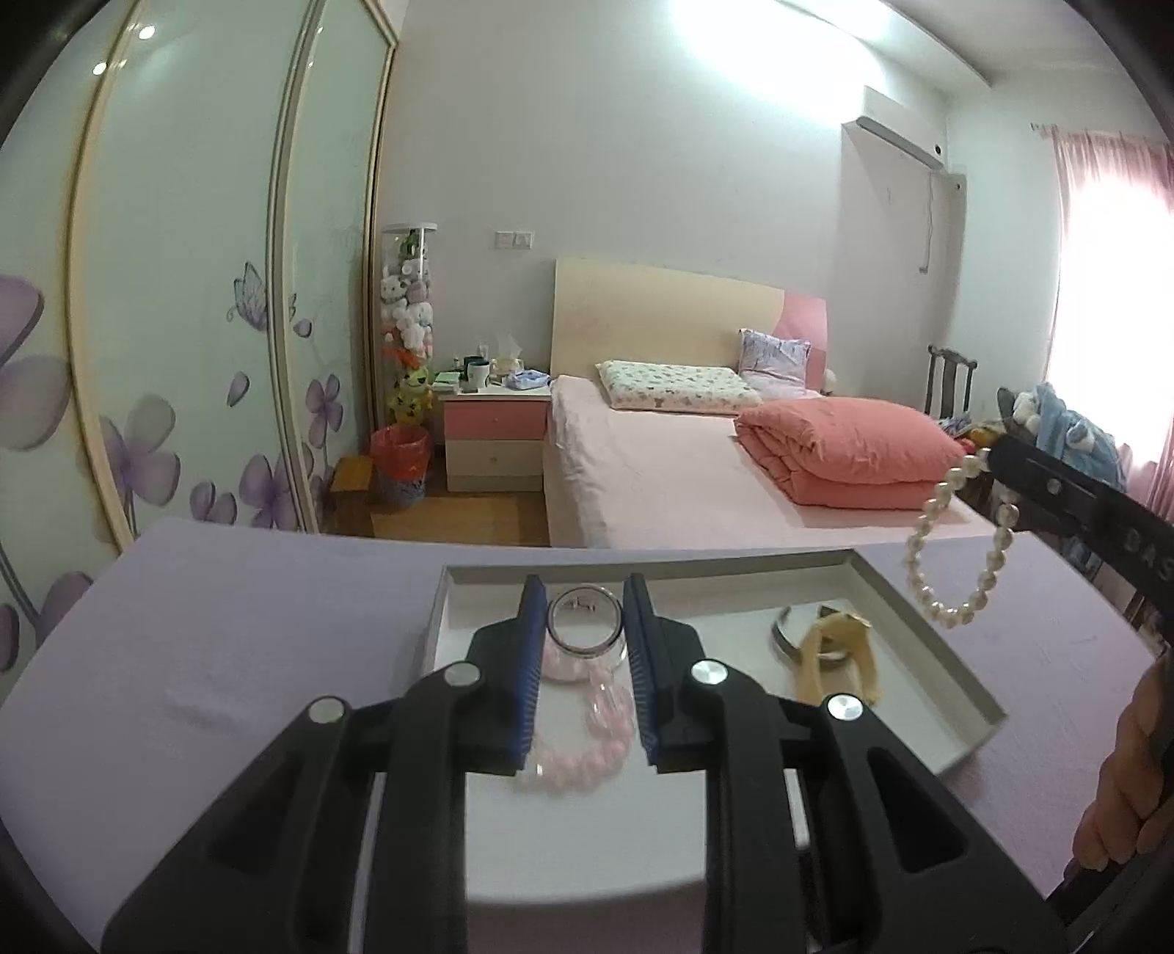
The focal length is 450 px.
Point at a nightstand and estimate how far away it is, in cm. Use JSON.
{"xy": [495, 428], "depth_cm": 187.4}
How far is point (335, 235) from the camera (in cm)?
138.1
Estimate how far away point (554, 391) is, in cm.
191.1
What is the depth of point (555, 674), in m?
0.241
